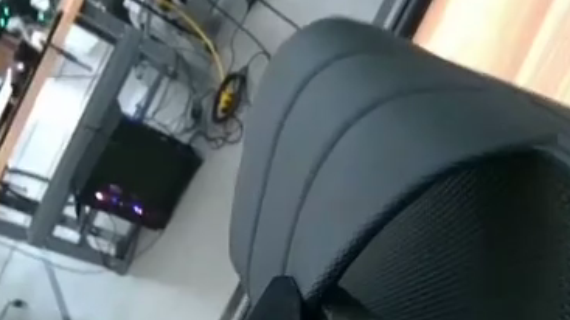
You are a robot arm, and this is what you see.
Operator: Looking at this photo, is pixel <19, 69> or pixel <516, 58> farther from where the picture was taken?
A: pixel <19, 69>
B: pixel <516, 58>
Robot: A
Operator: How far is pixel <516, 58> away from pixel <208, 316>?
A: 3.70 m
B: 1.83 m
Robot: B
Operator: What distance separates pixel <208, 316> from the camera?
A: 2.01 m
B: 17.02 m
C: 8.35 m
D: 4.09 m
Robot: A
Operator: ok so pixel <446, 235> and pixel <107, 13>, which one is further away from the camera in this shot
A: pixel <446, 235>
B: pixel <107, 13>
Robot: B
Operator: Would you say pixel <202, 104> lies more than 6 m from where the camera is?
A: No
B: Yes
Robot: A
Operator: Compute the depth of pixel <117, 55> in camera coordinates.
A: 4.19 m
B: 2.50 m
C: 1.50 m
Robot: B
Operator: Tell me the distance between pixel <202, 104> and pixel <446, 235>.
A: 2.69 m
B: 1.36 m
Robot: A
